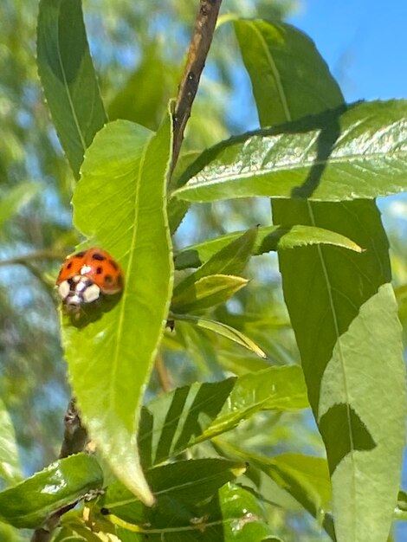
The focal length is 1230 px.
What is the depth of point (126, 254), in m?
0.118
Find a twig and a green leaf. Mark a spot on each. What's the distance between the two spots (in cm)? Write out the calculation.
Twig: at (73, 431), depth ≈ 13.5 cm
Green leaf: at (144, 293), depth ≈ 11.2 cm
Offset across the image ≈ 1.8 cm
Depth offset = 13.5 - 11.2 = 2.3 cm
Straight-line distance = √(offset across the image² + depth offset²) = √(1.8² + 2.3²) = 2.9 cm
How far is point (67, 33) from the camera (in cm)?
16.0
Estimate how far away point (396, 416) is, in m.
0.154
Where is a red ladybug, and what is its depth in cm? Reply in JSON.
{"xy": [88, 279], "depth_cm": 12.2}
